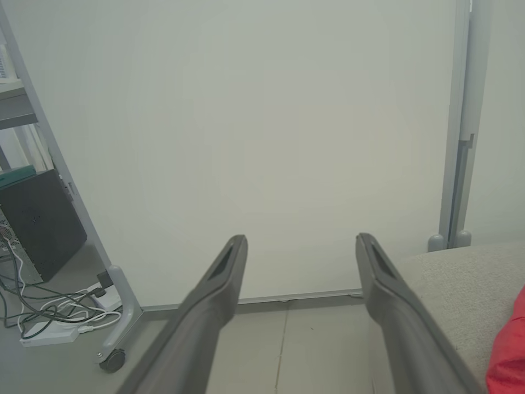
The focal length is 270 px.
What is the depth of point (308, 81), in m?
0.589
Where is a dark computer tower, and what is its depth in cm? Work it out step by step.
Pixel: (27, 207)
Endpoints: (3, 186), (47, 280)
Span in pixels = sqrt((47 - 3)^2 + (280 - 186)^2) = 104 px
Physical span ≈ 47.5 cm
Distance from the camera = focal length * physical span / span in pixels = 270 * 47.5 / 104 = 123.3 cm
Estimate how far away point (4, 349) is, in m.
0.862
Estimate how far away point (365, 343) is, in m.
0.737
